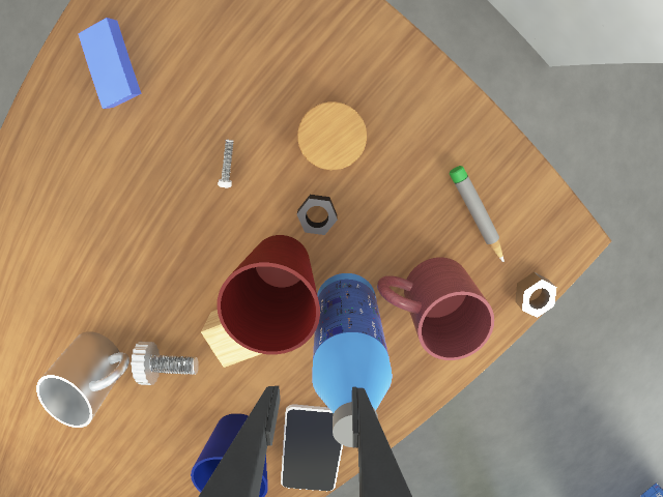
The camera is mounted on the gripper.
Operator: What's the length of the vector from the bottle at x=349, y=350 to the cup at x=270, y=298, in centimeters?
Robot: around 13.0 cm
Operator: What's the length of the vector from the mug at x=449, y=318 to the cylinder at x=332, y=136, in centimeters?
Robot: around 21.8 cm
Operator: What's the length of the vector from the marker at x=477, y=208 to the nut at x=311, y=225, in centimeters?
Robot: around 15.5 cm
